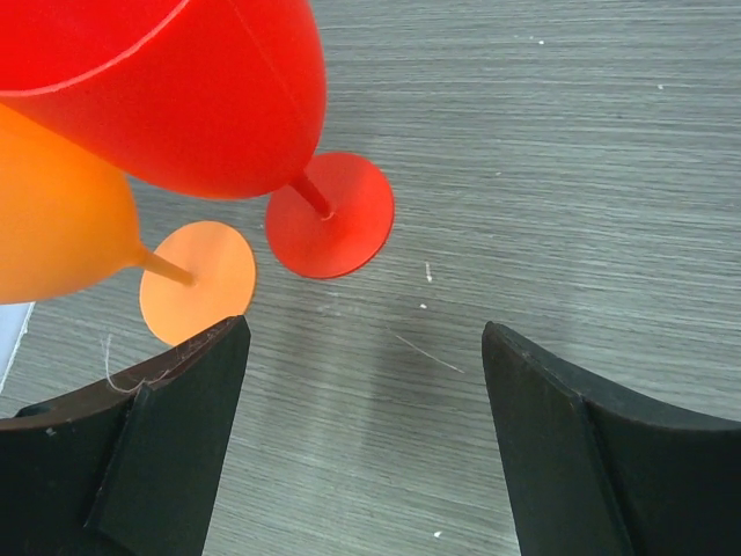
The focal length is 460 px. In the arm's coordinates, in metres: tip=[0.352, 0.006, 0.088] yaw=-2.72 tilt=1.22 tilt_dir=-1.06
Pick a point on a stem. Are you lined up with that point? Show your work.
Stem: pixel (309, 188)
Spot straight below the gripper: (401, 364)
Offset right in the image ~ -0.036 m
Offset up in the image ~ 0.079 m
Image right, in the arm's axes = (cos(yaw), sin(yaw)) = (cos(-2.72), sin(-2.72)) = (-0.912, -0.409)
Image up, in the arm's axes = (-sin(yaw), cos(yaw)) = (0.409, -0.912)
Move = offset right * image right + offset up * image up = -0.036 * (-0.912, -0.409) + 0.079 * (0.409, -0.912) = (0.065, -0.057) m
Goal = tip + move = (0.352, 0.006) + (0.065, -0.057) = (0.417, -0.051) m
Length of the move = sqrt(0.065**2 + (-0.057)**2) = 0.086 m
Lined up (within 0.02 m)? 0.086 >= 0.02, so no
